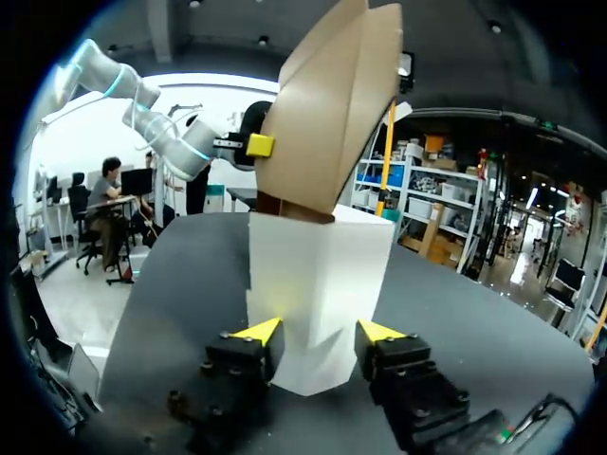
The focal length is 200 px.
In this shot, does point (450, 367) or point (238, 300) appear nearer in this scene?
point (450, 367)

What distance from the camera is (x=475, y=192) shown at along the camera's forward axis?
1.98 m

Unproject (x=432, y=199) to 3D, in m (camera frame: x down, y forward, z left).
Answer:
(-0.624, 2.458, -1.655)

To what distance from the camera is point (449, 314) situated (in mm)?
262

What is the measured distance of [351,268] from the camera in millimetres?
100

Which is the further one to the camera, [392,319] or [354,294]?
[392,319]

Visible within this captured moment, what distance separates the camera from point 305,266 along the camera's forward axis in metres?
0.10

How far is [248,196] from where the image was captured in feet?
4.67

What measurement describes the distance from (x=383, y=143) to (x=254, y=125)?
12.959ft

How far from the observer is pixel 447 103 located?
2042 millimetres

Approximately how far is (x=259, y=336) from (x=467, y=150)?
111.47 inches

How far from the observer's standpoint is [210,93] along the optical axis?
2.10 meters

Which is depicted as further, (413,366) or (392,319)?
(392,319)

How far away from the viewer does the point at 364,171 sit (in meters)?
3.56

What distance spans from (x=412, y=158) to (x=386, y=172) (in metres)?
1.91

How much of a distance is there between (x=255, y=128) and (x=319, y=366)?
31.4 cm

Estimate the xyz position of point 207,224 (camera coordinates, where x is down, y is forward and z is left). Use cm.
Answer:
(-6.0, 55.6, 34.6)

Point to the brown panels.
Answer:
(332,115)
